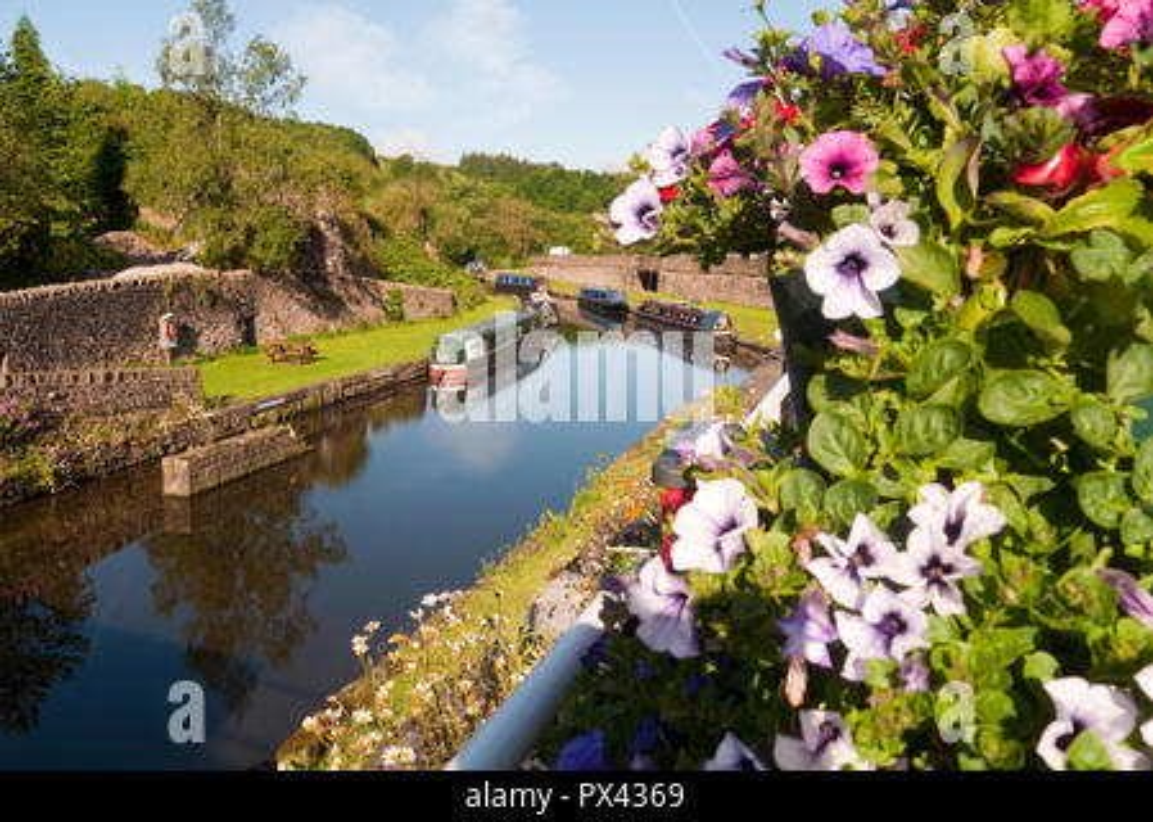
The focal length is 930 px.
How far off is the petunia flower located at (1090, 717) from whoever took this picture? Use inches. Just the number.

20.2

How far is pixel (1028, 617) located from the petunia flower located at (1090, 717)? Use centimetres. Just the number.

6.1

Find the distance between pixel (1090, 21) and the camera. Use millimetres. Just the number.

538

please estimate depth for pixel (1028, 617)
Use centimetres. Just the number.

52.5

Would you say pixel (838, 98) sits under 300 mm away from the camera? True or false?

False.

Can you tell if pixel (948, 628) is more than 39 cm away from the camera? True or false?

True.

